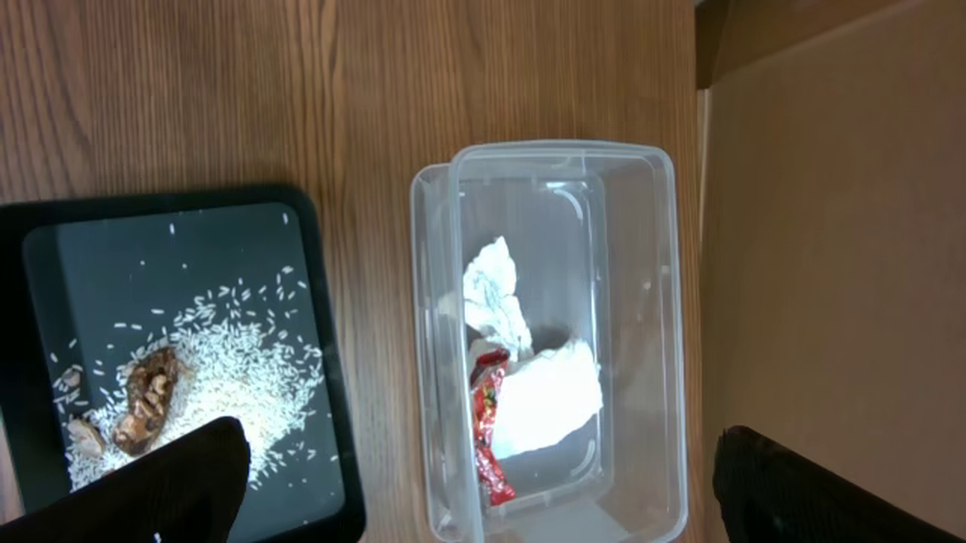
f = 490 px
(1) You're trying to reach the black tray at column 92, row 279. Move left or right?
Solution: left
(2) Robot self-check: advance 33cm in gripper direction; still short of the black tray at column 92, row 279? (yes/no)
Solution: no
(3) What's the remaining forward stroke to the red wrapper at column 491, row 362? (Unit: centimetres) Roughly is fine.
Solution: about 24cm
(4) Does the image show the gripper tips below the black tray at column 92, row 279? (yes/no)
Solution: yes
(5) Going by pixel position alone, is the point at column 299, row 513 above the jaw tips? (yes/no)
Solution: no
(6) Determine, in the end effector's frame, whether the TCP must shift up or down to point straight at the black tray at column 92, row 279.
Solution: down
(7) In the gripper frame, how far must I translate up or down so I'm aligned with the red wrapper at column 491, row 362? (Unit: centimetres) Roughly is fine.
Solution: 16cm down
